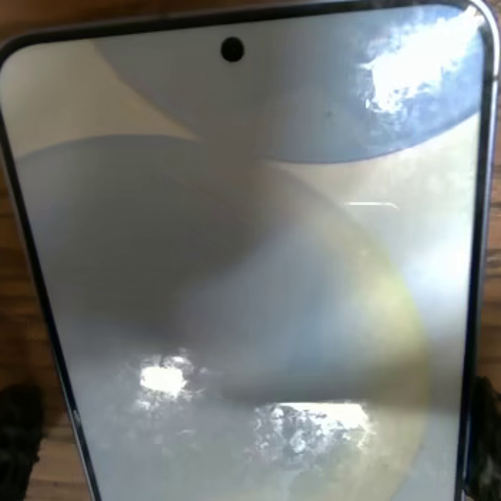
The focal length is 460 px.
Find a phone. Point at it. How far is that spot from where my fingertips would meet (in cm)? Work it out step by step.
Where the fingertips would meet: pixel (249, 409), depth ≈ 9.5 cm
Phone: pixel (241, 232), depth ≈ 7.7 cm
Forward = object depth - fingertip depth = 7.7 - 9.5 = -1.8 cm
Right of the fingertips ≈ -0.1 cm
Down from the fingertips ≈ -3.6 cm
Straight-line distance = √(forward² + right² + down²) = √((-1.8)² + (-0.1)² + (-3.6)²) = 4.0 cm
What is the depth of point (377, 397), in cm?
8.6
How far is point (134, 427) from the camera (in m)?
0.090
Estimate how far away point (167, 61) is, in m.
0.070
